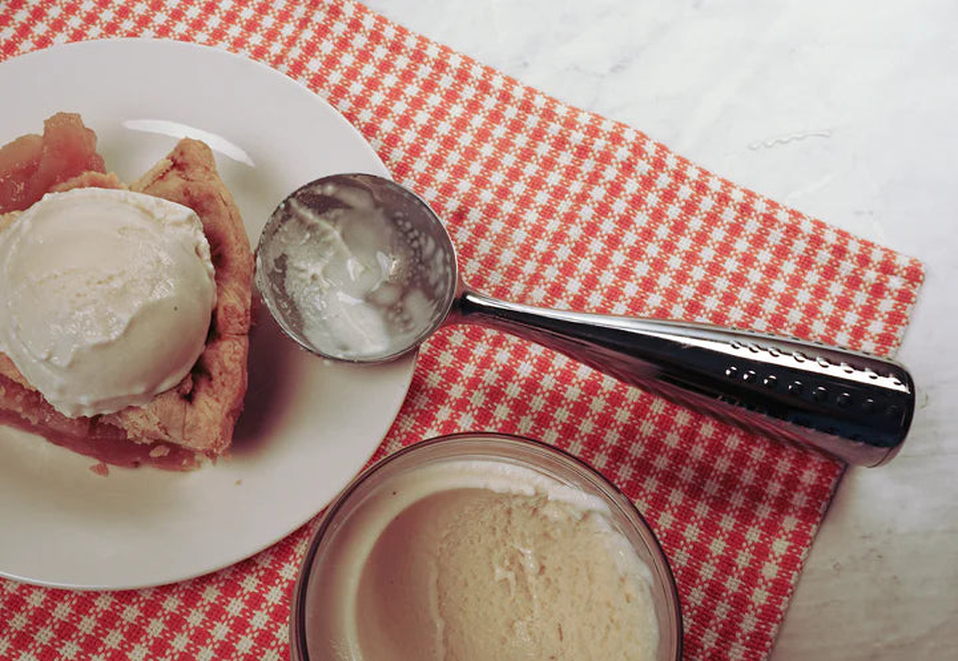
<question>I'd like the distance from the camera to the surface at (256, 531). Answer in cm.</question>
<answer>I'd say 39 centimetres.</answer>
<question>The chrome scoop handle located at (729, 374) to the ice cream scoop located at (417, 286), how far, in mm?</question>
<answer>Roughly 105 millimetres in a straight line.</answer>
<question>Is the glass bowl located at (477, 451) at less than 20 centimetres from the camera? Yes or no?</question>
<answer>no</answer>
